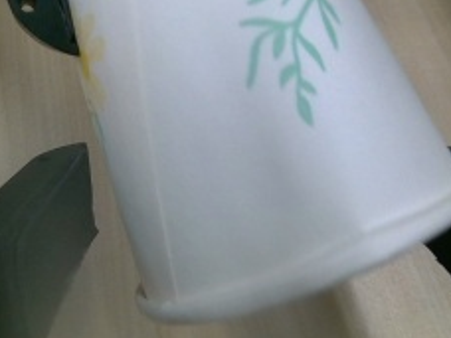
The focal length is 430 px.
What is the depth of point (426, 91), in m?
0.16
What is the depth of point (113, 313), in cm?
13.8
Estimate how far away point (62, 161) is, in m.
0.09
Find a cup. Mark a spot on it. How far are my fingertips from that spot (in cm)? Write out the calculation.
Where the fingertips would meet: at (250, 164), depth ≈ 11.2 cm
Cup: at (285, 172), depth ≈ 5.8 cm
Ahead = object depth − fingertip depth = 5.8 − 11.2 = -5.4 cm
Right of the fingertips ≈ 0.0 cm
Down from the fingertips ≈ -0.2 cm
Straight-line distance = √(ahead² + right² + down²) = √((-5.4)² + 0.0² + (-0.2)²) = 5.4 cm
